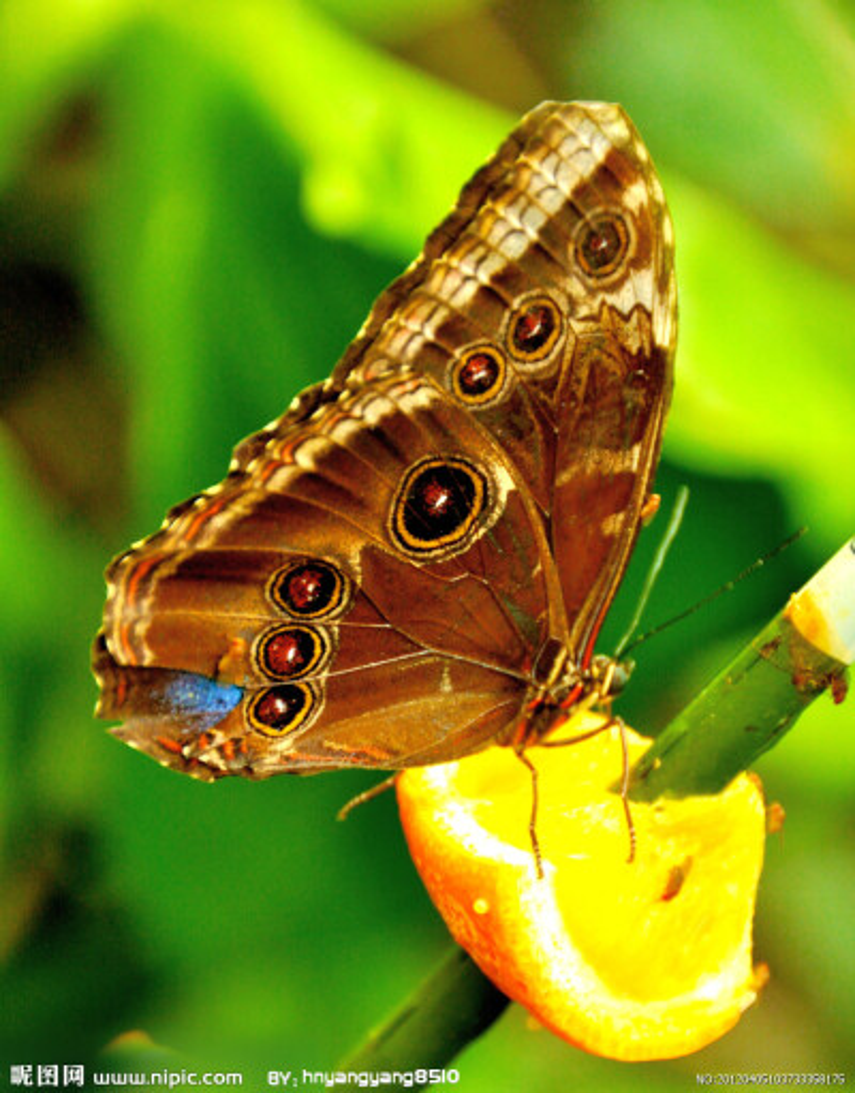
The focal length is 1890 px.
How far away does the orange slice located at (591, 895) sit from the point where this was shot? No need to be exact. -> 9 in
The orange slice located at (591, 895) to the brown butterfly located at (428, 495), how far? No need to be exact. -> 2 in
